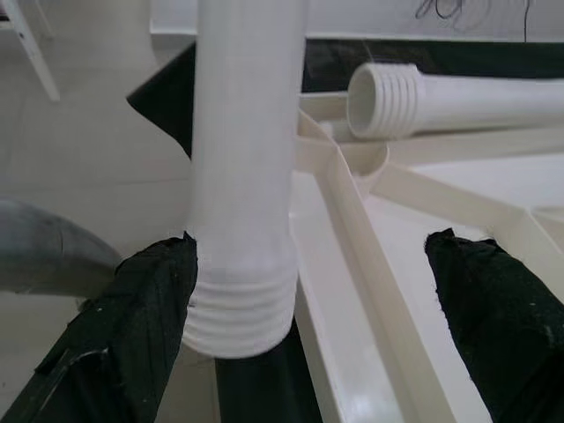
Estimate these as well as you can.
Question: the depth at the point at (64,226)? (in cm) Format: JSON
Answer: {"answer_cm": 49.1}

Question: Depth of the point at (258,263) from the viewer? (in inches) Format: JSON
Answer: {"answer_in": 5.7}

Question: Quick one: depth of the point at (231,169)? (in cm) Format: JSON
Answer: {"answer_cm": 13.7}

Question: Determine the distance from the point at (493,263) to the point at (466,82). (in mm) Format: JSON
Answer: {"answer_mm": 239}

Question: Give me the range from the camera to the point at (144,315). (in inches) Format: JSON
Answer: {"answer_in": 2.8}

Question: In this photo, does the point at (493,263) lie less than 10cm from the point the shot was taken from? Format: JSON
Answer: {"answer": true}

